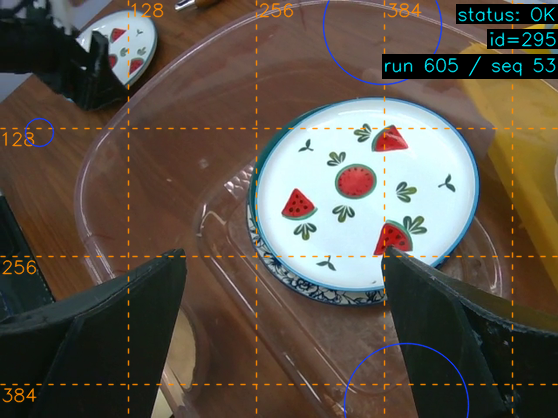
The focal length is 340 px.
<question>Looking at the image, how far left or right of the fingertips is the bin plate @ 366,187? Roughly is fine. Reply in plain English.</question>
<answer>It comes to 0.08 m to the right.</answer>
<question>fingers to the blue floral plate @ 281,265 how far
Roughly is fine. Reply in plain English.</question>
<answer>0.19 m in a straight line.</answer>
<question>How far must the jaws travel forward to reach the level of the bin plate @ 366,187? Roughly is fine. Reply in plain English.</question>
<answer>About 0.15 m.</answer>
